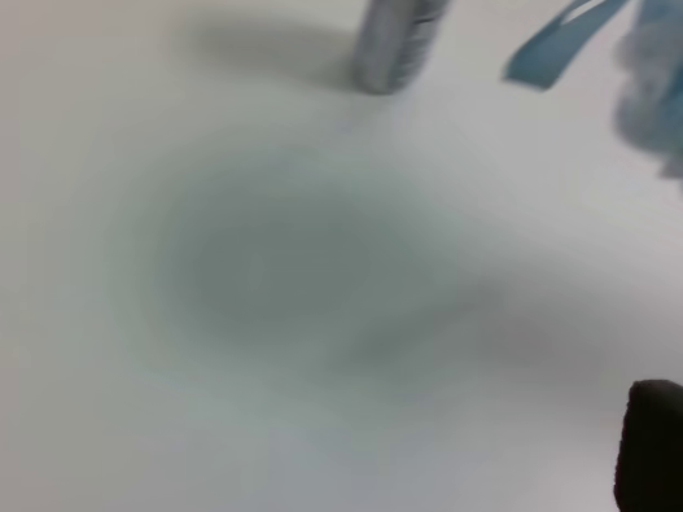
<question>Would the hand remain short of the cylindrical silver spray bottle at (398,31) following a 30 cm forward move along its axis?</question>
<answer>yes</answer>
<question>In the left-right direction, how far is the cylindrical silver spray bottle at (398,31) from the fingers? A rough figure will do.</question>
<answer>8 cm to the right, more or less.</answer>
